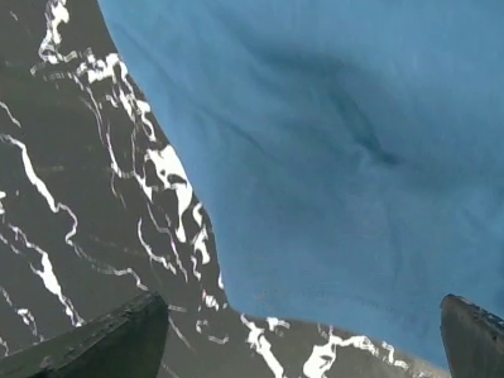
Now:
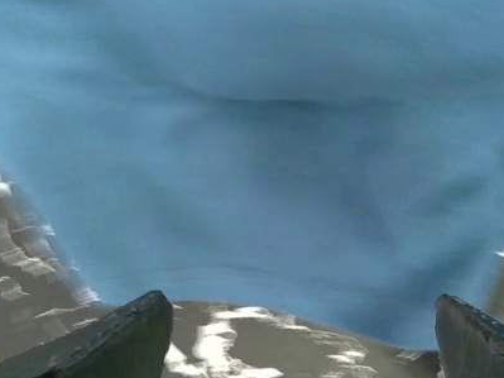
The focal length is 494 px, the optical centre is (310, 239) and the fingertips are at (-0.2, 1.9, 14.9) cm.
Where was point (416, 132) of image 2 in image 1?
out of view
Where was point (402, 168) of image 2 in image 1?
out of view
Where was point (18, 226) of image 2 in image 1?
[176, 228]
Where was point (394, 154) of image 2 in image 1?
out of view
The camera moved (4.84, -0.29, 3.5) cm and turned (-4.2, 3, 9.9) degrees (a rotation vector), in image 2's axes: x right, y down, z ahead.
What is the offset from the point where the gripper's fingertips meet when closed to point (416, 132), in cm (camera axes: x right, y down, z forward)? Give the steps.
Same point in image 1: out of view, so can't triangulate
Depth ~ 15.7 cm
Right of the camera = (x - centre x) * depth / focal length = (416 - 310) * 15.7 / 494 = 3.4 cm
Down from the camera = (y - centre y) * depth / focal length = (132 - 239) * 15.7 / 494 = -3.4 cm
From the fingertips = (right, down, depth) - fingertips = (3.4, -3.4, 15.7) - (-0.2, 1.9, 14.9) = (3.6, -5.3, 0.8) cm
If I closed now, would that point be between the fingertips? no
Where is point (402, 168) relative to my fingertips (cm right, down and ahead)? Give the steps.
Same point in image 1: out of view, so can't triangulate
Depth ~ 16.4 cm
Right of the camera = (x - centre x) * depth / focal length = (402 - 310) * 16.4 / 494 = 3.1 cm
Down from the camera = (y - centre y) * depth / focal length = (168 - 239) * 16.4 / 494 = -2.4 cm
From the fingertips = (right, down, depth) - fingertips = (3.1, -2.4, 16.4) - (-0.2, 1.9, 14.9) = (3.3, -4.3, 1.5) cm
If I closed now, would that point be between the fingertips? no
